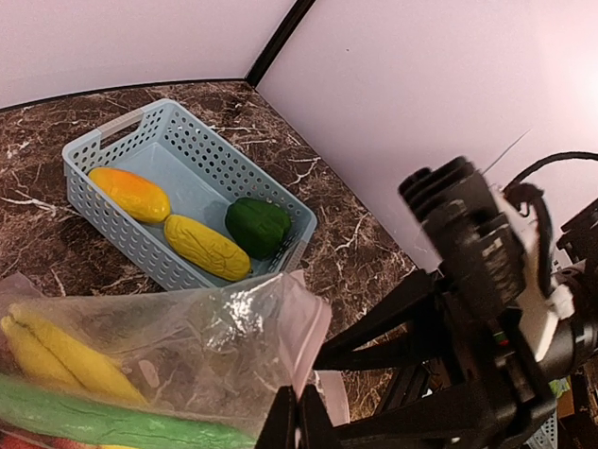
- If you measured from the camera, would the point at (29, 305) or the point at (469, 309) be closer?
a: the point at (469, 309)
b: the point at (29, 305)
- a
- Tell me which of the point at (276, 264) and the point at (432, 196) sits nearer to the lens.
a: the point at (276, 264)
b: the point at (432, 196)
- b
- Can you measure the point at (284, 199) to the point at (29, 305)?
a: 66 centimeters
b: 121 centimeters
c: 36 centimeters
- c
- Find the distance between the point at (284, 199) and the camera.
a: 47 centimeters
b: 134 centimeters
c: 95 centimeters
d: 67 centimeters
- a
- How far away does the point at (47, 103) sit from the point where this was shot?
a: 86 centimeters
b: 58 centimeters
c: 26 centimeters
d: 39 centimeters
- d
- Tell me if the point at (251, 168) is beyond 20 centimeters from the camera.
a: No
b: Yes
- b
